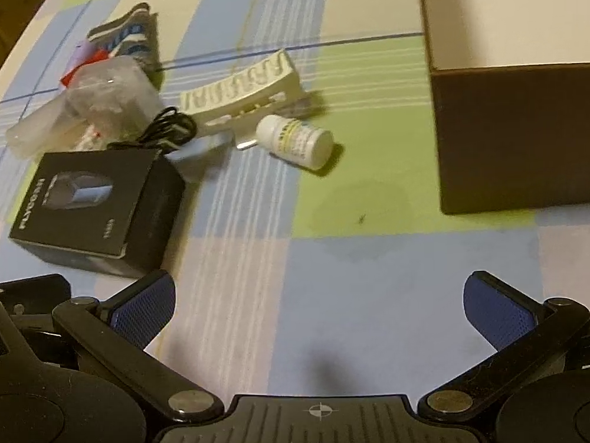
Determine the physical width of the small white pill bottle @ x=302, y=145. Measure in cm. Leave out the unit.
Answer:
2.7
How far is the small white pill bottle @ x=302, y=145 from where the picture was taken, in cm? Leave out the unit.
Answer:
27.4
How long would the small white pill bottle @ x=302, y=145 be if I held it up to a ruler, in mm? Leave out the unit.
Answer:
53
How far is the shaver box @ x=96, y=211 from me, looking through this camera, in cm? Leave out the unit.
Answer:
26.1
